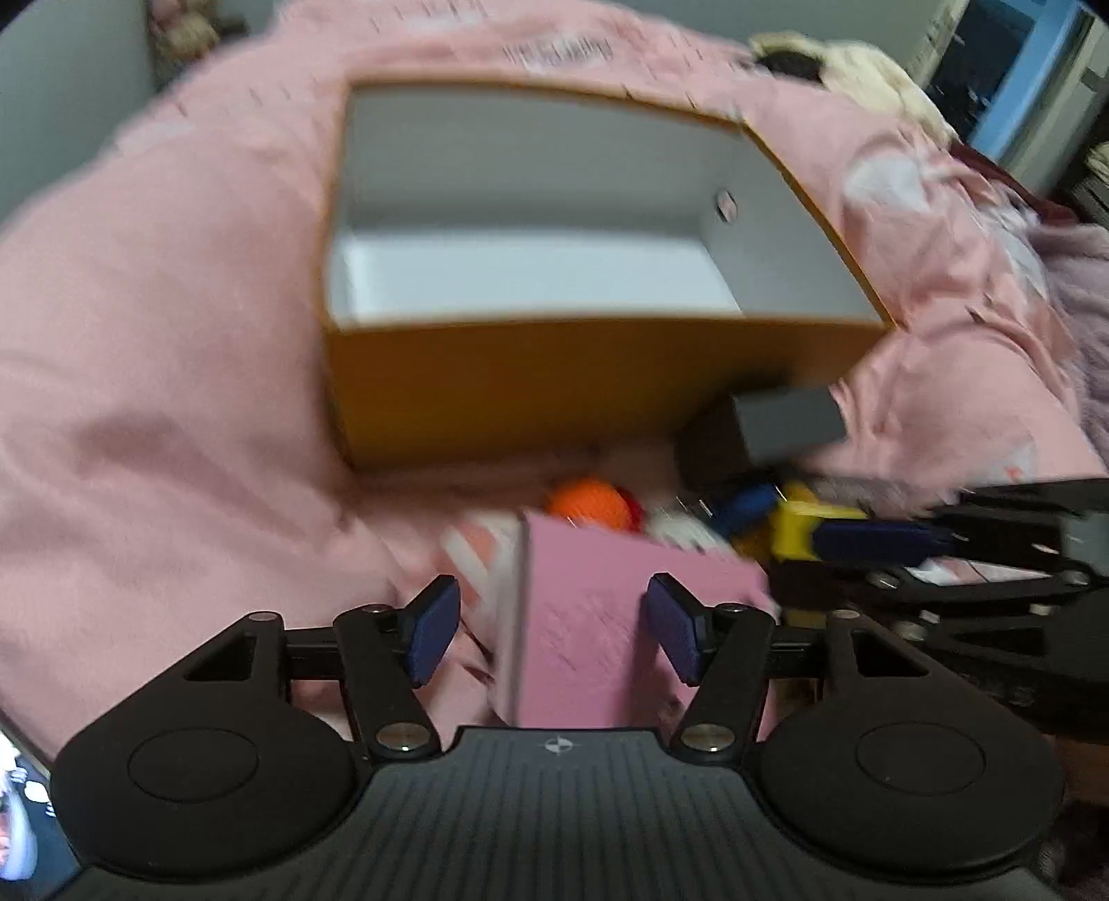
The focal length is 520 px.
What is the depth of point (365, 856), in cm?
3.8
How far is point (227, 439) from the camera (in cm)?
15.3
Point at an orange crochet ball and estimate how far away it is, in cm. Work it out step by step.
Location: (590, 498)
Edges: (551, 494), (630, 509)
Span in pixels = sqrt((630 - 551)**2 + (509 - 494)**2) = 80 px
True span ~ 4.1 cm
Depth = focal length * true span / span in pixels = 520 * 4.1 / 80 = 26.6 cm
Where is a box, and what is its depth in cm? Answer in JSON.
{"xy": [545, 267], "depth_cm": 34.9}
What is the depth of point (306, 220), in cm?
23.6
